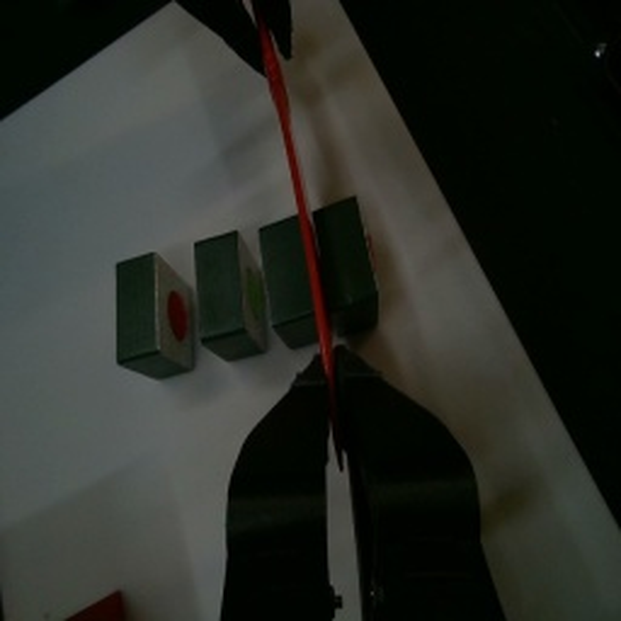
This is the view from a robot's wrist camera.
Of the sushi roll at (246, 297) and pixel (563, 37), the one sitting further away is pixel (563, 37).
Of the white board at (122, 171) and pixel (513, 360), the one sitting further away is the white board at (122, 171).
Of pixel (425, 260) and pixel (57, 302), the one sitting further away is pixel (57, 302).
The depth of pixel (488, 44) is 7.8 inches.
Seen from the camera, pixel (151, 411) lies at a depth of 7.3 inches.
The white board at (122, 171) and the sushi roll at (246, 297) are 5.0 inches apart.
